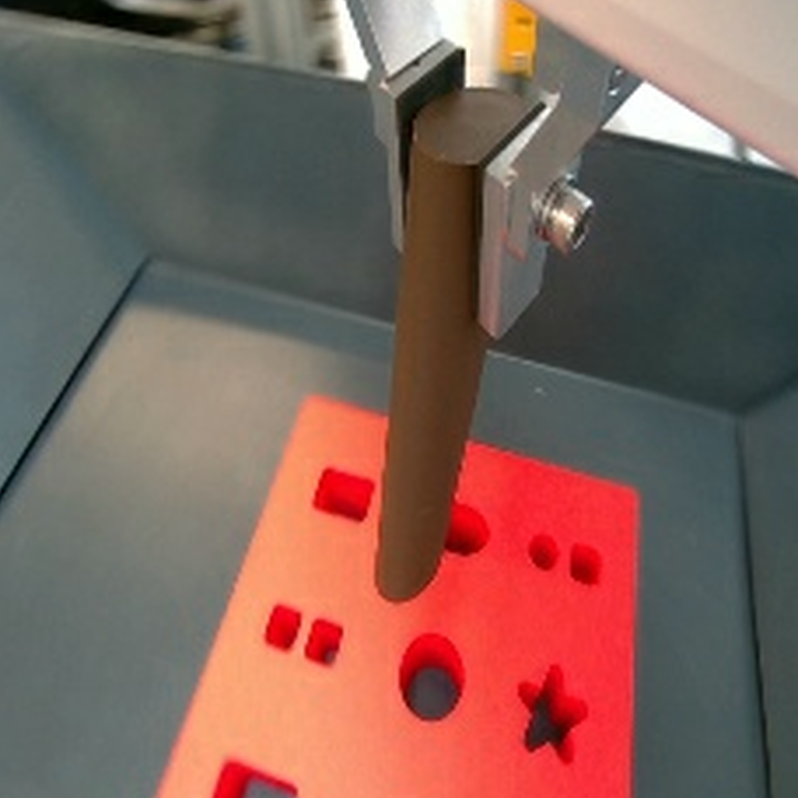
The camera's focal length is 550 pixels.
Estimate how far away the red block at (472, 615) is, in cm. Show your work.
Physical span ~ 23.1 cm
Endpoints: (230, 610), (632, 619)
Apparent span = sqrt((632 - 230)**2 + (619 - 610)**2) = 402 px
Depth = focal length * physical span / apparent span = 550 * 23.1 / 402 = 31.6 cm
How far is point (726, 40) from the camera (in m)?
0.065
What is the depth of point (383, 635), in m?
0.307
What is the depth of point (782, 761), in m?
0.314
